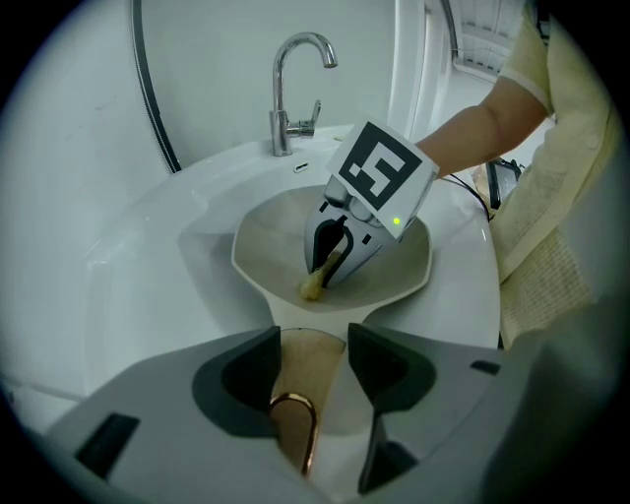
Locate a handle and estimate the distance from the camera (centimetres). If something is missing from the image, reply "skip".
(303, 380), 7.8 centimeters
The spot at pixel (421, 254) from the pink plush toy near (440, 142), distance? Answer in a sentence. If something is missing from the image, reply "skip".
skip
